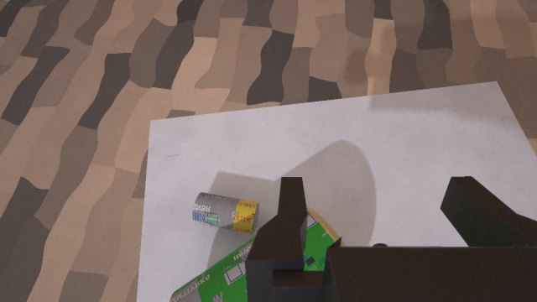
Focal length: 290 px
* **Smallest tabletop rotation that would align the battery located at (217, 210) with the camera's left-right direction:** 11 deg
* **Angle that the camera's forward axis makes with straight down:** 24 deg
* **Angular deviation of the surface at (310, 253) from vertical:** 81 deg
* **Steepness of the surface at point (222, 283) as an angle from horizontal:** 34 deg
